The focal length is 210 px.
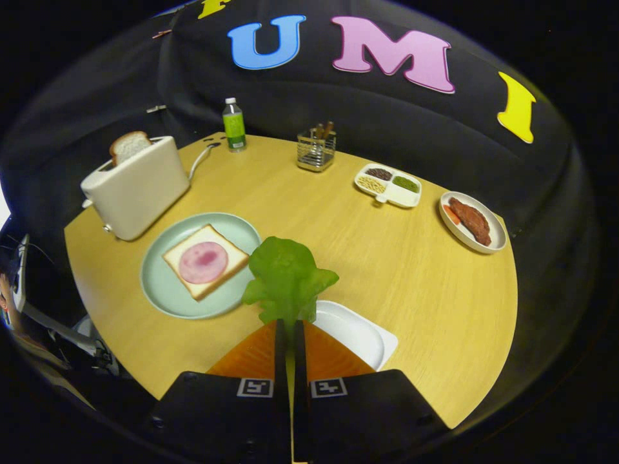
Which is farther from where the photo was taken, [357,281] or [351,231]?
[351,231]

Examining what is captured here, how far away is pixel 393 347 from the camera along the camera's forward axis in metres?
0.226

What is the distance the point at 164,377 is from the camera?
0.164 meters

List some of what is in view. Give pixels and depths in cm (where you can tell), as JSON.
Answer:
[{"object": "white tray", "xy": [367, 335], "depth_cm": 23.6}, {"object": "leafy greens", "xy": [287, 277]}, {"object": "pale green plate", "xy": [165, 290], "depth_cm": 25.8}, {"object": "wooden table", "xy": [422, 277], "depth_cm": 31.7}]

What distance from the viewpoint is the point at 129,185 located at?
0.273 meters

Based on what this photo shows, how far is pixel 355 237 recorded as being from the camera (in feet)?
1.220

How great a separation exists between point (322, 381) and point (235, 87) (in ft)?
3.042

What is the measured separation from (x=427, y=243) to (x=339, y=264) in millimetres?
194

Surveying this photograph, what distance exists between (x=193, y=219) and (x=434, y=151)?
66.2cm

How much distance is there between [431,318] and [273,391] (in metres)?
0.300

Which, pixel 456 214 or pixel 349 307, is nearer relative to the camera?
pixel 349 307

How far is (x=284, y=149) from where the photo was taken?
63.3 cm

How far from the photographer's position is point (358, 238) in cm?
37.2

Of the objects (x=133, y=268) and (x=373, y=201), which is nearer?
(x=133, y=268)

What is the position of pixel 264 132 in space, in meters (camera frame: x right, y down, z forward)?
(-0.165, -0.445, 0.722)

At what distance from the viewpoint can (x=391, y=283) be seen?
30.7 cm

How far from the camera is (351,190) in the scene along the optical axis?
47.6 cm

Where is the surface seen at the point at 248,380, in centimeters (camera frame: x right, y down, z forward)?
(-2.4, 7.0, 6.3)
